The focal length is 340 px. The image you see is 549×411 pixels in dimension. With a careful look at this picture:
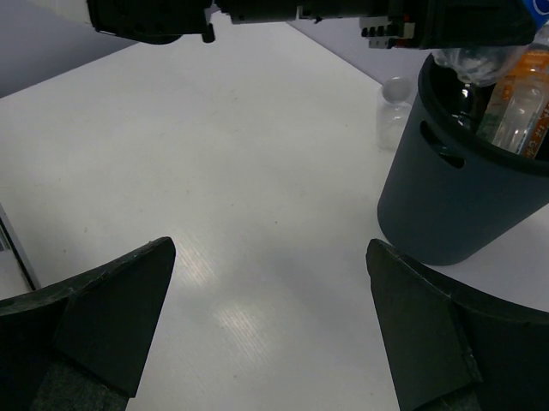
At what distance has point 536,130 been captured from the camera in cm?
33.7

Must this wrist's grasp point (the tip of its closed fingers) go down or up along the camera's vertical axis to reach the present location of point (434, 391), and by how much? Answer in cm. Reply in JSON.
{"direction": "down", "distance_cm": 2.8}

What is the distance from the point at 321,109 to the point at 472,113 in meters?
0.315

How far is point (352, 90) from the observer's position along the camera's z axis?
2.257ft

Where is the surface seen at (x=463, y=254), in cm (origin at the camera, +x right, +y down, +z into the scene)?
(24.3, 6.9, 44.7)

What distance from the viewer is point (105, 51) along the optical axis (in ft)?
2.523

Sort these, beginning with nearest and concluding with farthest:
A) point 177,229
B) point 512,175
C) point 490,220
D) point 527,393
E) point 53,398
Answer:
point 527,393, point 53,398, point 512,175, point 490,220, point 177,229

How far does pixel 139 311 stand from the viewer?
116mm

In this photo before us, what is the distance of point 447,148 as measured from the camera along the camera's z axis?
0.321 meters

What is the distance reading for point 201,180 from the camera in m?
0.557

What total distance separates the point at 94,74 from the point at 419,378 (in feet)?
2.676

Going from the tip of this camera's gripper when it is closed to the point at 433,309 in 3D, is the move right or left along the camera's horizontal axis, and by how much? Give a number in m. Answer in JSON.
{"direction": "right", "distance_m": 0.043}

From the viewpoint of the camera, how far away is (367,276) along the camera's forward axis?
0.471 meters

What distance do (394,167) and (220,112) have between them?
1.182 feet

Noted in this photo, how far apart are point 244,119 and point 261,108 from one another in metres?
0.043

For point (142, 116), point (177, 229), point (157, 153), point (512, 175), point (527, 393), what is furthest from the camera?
point (142, 116)

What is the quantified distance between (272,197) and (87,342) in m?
0.458

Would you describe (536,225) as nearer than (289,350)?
No

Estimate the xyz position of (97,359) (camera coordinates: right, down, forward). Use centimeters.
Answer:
(-5.0, 4.3, 9.1)

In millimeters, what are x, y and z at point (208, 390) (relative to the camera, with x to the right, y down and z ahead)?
(-86, 220, 391)

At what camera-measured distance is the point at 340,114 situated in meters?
0.648

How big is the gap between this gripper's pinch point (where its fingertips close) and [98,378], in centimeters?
7.9

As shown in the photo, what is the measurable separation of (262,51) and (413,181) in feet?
1.719

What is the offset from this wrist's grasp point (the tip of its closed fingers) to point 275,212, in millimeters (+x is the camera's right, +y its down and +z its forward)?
(-4, -4, 376)

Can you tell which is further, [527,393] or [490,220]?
[490,220]

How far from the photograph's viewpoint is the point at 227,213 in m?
0.523

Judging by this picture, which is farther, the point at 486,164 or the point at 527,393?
the point at 486,164
